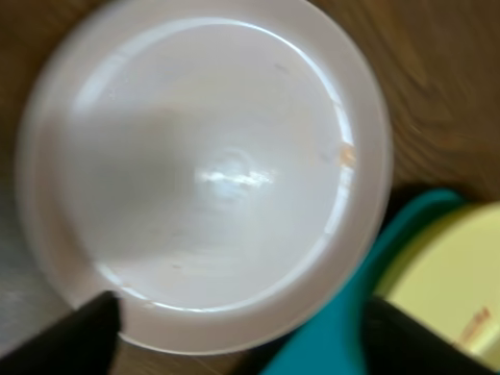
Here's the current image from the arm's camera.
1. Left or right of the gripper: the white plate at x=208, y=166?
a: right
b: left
b: left
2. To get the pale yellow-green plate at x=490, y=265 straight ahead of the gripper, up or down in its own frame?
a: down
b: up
a: down
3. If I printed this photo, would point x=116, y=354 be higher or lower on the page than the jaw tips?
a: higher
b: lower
b: lower
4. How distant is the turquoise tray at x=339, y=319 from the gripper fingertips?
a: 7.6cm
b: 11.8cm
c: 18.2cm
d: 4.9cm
c: 18.2cm
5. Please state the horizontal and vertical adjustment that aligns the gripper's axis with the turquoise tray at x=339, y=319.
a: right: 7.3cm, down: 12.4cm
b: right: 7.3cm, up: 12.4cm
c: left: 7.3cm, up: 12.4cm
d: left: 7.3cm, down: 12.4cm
a: right: 7.3cm, down: 12.4cm
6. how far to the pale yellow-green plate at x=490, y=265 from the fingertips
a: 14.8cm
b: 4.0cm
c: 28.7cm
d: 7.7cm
c: 28.7cm
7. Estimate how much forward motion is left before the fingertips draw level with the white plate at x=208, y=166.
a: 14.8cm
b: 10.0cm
b: 10.0cm
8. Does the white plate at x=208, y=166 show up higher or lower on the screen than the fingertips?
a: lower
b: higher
b: higher
